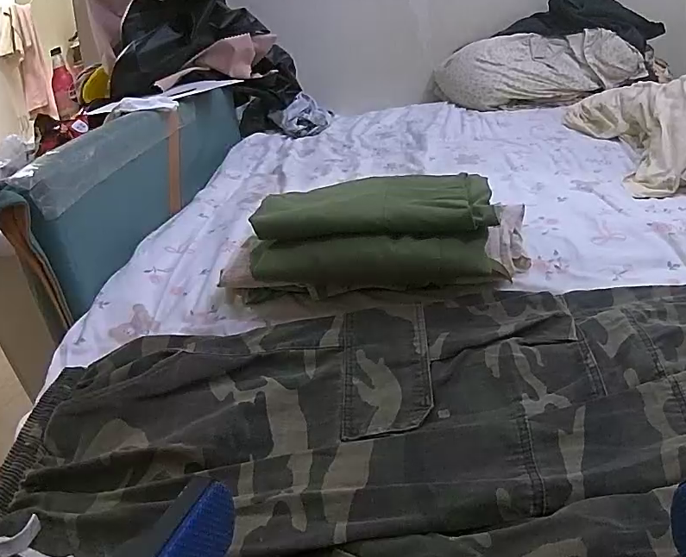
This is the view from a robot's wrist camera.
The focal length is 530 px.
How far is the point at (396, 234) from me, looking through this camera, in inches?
21.0 in.
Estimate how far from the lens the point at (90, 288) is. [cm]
64.2 cm.
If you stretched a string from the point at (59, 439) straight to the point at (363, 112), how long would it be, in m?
1.443 m.
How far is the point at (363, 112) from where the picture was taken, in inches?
65.3 in.
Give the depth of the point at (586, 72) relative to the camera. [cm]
133.4 cm.
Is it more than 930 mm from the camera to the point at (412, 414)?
Nope.
